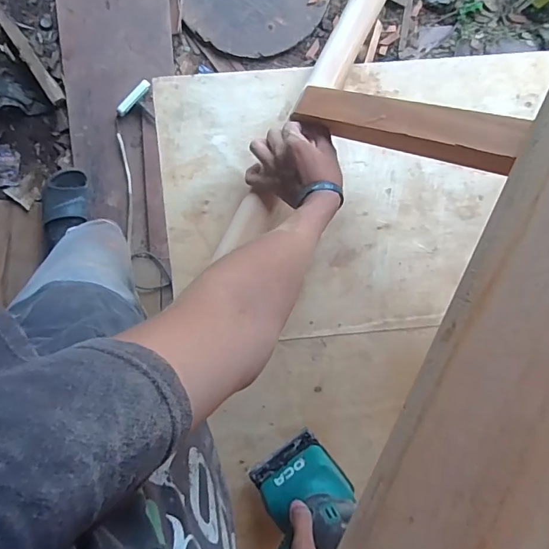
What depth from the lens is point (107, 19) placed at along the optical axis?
3.771 feet

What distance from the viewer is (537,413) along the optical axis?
0.115 m

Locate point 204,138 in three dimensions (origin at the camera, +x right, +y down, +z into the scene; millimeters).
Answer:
(-98, -188, 600)

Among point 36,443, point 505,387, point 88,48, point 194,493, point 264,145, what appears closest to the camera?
point 505,387

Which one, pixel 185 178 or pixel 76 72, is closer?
pixel 185 178

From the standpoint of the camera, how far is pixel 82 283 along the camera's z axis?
0.557 meters

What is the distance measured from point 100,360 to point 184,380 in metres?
0.043

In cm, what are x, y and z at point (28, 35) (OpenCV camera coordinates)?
(-67.6, -65.5, 113.6)

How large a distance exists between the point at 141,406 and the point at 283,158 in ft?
1.271

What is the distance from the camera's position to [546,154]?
0.130m

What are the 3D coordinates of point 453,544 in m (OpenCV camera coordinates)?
(0.042, 0.063, 0.117)

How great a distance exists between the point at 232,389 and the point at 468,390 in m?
0.166

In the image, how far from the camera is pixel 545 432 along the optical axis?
0.372 ft

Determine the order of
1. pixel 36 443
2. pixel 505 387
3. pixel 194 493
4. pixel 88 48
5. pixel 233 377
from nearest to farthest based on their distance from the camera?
pixel 505 387 → pixel 36 443 → pixel 233 377 → pixel 194 493 → pixel 88 48

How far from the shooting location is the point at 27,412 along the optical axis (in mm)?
153

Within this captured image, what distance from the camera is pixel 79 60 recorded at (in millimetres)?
1167

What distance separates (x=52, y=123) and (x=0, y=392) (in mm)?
1307

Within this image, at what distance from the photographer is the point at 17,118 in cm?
120.9

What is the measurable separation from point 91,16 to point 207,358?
1.251m

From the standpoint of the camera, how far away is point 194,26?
47.74 inches

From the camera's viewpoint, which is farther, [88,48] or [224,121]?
[88,48]

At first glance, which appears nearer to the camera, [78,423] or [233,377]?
[78,423]
